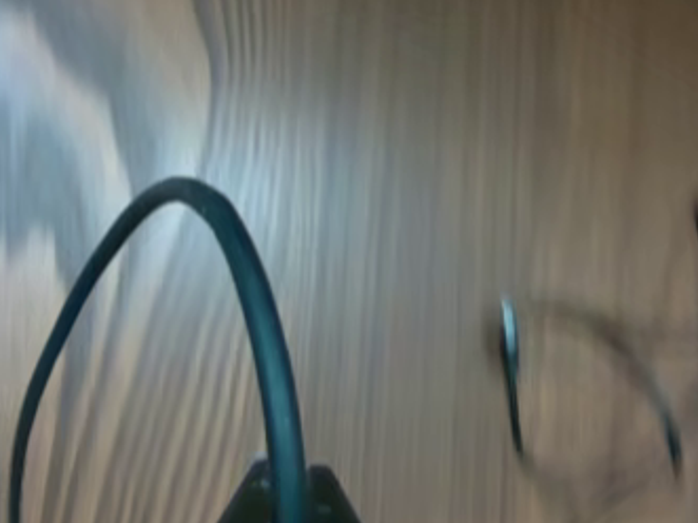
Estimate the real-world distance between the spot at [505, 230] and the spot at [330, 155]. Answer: 9.7 cm
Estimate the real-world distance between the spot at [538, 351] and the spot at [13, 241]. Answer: 25.0 cm
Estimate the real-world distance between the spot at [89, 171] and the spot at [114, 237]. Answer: 3.1 cm
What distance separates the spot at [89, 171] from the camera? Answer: 29.1 cm
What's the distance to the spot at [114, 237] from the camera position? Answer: 29.1 cm
